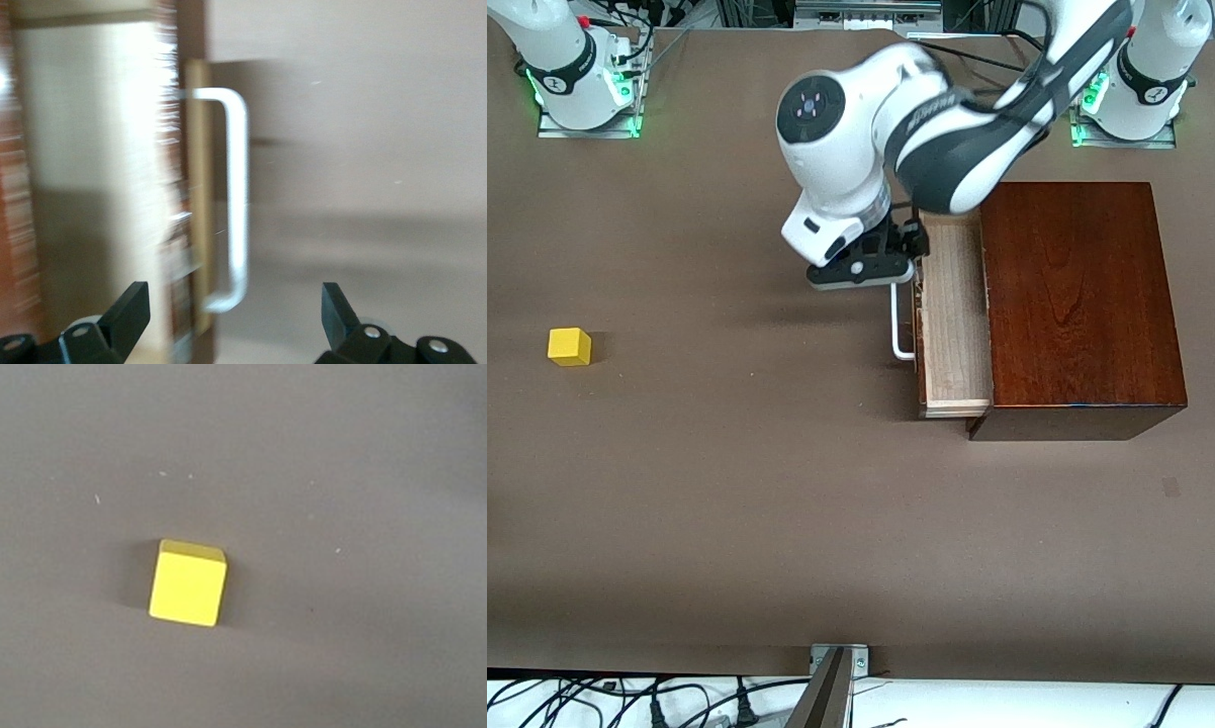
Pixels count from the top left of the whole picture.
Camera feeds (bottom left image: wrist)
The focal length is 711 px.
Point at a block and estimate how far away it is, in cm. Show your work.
Position in the image: (187, 586)
Edges: (154, 577), (223, 589)
Size in the image = sqrt((223 - 154)^2 + (589 - 577)^2) = 70 px
Real size: about 5.1 cm
Distance = focal length * real size / size in the image = 711 * 5.1 / 70 = 51.8 cm
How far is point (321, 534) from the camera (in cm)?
56.6
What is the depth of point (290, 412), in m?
0.546
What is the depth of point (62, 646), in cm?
57.2
